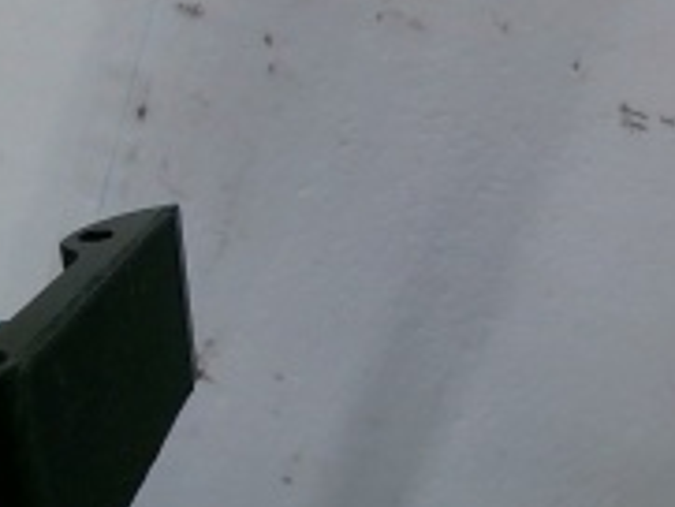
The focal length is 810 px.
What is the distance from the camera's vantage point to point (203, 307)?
9.49 inches

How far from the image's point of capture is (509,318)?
0.227m

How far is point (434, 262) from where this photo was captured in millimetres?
228

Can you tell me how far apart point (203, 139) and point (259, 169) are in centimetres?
1.8

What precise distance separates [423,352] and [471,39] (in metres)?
0.089

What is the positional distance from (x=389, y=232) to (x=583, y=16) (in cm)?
8.0

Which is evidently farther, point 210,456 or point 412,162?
point 210,456

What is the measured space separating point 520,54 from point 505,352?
0.084 meters

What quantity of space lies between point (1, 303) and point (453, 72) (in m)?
0.148

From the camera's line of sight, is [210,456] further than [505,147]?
Yes

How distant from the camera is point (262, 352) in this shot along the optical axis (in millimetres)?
240

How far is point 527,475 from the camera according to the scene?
23.3cm

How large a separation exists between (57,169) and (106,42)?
39 millimetres

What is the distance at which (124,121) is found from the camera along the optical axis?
23.7 centimetres

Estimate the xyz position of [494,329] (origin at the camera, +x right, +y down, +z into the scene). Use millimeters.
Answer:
(45, 22, 228)

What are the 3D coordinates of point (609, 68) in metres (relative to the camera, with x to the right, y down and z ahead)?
(0.074, -0.050, 0.212)

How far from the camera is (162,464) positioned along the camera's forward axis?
0.249m

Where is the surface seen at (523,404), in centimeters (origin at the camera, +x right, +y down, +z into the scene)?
(5.4, 4.4, 23.0)

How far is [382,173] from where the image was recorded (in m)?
0.227

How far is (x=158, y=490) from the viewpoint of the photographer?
0.823ft
